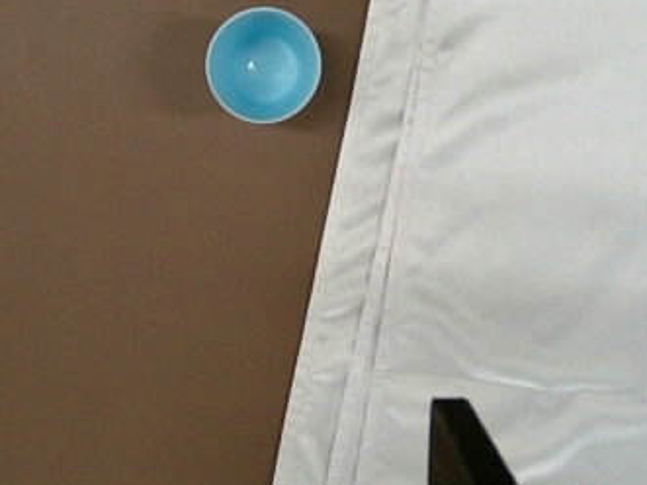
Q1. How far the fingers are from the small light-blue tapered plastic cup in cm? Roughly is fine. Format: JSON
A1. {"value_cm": 44}

